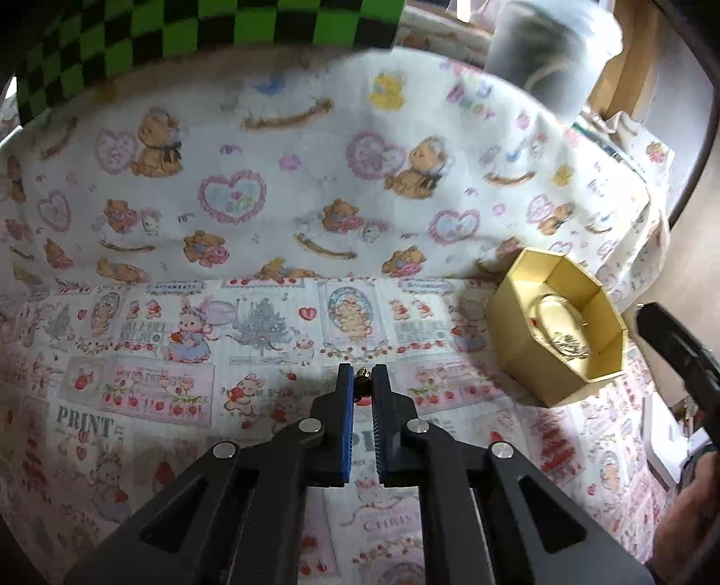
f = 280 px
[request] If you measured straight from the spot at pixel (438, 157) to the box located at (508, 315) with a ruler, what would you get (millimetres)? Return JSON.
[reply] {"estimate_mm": 109}
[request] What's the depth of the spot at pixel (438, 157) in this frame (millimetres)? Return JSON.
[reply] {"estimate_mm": 125}
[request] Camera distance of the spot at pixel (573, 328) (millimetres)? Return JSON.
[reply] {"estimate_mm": 193}
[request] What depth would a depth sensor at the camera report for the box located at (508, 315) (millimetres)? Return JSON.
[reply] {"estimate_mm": 164}
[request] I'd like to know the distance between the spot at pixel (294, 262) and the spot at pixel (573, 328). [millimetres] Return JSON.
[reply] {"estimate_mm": 241}
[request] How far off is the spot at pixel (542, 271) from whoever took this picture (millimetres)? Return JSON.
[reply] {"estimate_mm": 211}
